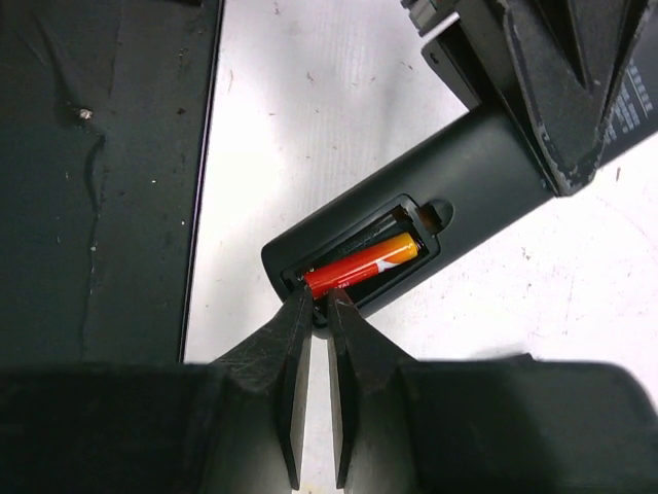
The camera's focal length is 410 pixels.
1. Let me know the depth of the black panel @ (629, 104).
5.8 in or so.
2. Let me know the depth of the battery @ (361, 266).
5.8 in or so.
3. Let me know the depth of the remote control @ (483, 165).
5.8 in or so.
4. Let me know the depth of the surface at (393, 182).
5.8 in or so.
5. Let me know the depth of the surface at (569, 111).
5.5 in or so.
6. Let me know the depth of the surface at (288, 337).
3.7 in or so.
